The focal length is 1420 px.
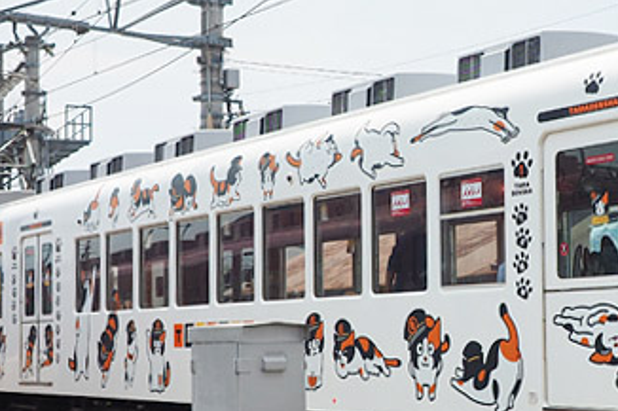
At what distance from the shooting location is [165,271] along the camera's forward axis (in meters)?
14.7

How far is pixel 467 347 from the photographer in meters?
9.95

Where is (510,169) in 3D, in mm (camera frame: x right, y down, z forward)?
(1362, -246, 9531)

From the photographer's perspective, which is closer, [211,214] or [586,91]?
[586,91]

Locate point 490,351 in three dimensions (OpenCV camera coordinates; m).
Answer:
(1.24, 1.01, 9.69)

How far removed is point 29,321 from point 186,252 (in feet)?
16.0

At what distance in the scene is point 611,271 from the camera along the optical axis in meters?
8.67

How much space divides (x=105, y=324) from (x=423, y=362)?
6.42 metres

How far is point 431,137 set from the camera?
10.5 metres

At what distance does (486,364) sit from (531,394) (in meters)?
0.56

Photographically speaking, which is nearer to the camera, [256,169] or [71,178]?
[256,169]

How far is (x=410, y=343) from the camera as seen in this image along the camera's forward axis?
34.9ft

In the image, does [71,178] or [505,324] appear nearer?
[505,324]

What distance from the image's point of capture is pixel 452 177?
10.2 m

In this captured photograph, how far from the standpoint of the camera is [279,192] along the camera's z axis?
12606mm

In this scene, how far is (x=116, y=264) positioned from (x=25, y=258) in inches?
129

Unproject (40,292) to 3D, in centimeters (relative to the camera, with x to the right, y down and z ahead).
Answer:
(-331, 109, 1818)

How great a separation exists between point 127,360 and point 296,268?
12.7ft

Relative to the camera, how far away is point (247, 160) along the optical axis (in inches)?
522

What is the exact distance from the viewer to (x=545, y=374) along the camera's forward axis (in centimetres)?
913

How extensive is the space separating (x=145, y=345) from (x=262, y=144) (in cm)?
311

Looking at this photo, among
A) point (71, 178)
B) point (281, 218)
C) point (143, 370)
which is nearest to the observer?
point (281, 218)

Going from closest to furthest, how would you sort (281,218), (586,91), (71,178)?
(586,91) < (281,218) < (71,178)
